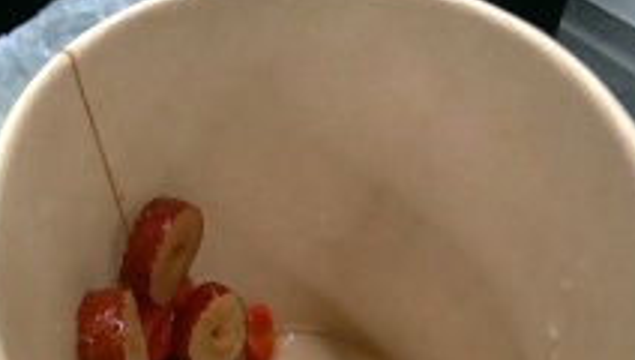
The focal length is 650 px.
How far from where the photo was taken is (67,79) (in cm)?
8.6

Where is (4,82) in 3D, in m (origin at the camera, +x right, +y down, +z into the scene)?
(-0.143, -0.045, 0.286)

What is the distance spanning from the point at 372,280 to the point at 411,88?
6.5 centimetres

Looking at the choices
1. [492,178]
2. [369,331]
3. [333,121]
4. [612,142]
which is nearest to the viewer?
[612,142]

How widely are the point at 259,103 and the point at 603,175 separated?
6.2 cm

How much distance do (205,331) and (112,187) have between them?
4.0cm

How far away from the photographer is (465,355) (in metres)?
0.14

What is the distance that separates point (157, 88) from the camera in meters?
0.10

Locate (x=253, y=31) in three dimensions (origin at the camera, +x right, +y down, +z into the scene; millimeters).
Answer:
(-11, -24, 108)

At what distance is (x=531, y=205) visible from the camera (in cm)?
9.9

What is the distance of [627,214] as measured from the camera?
81 mm

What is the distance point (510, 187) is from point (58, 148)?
6.7 centimetres

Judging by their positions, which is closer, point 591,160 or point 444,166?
point 591,160

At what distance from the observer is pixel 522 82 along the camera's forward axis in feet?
0.31

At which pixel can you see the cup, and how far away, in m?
(438, 163), 0.119 m

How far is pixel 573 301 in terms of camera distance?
0.09 m

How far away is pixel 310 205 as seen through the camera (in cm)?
15.3

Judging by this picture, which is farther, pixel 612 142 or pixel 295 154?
pixel 295 154
